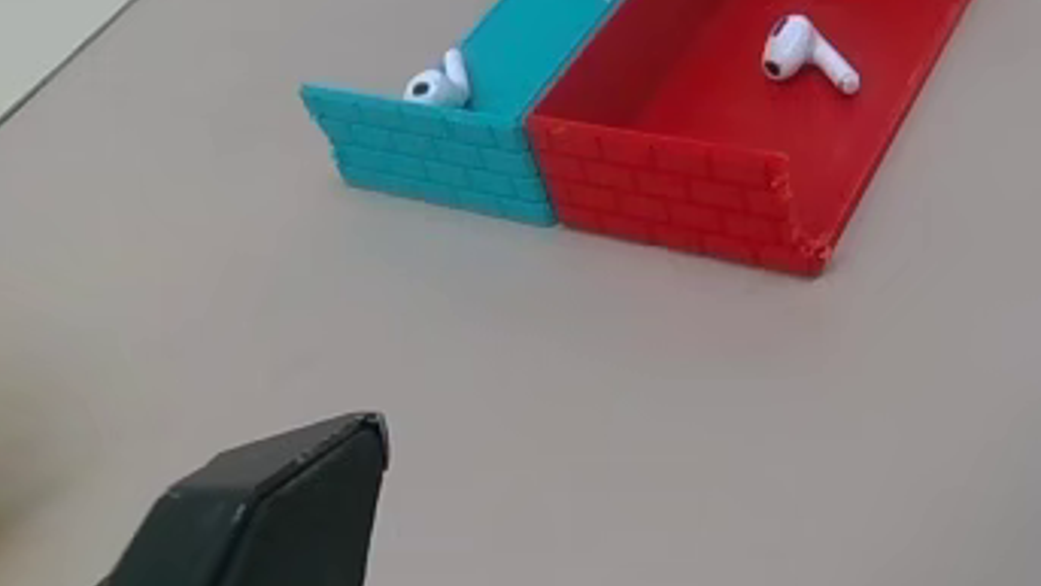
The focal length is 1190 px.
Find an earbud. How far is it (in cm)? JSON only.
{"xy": [793, 44], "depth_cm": 31.4}
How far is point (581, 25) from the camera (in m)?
0.357
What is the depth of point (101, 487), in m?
0.277
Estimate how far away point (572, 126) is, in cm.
27.8
